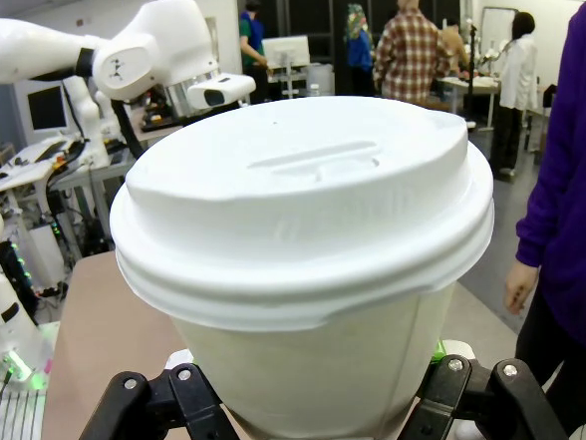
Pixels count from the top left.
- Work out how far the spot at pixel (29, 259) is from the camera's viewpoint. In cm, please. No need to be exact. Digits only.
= 198
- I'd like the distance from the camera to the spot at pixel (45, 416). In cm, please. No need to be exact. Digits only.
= 44
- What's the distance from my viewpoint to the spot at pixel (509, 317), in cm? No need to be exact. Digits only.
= 168
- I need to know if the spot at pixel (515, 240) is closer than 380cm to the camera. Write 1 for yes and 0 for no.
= 1
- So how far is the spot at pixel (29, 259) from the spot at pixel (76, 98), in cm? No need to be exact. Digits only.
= 112
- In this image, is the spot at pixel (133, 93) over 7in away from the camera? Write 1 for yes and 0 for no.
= 1
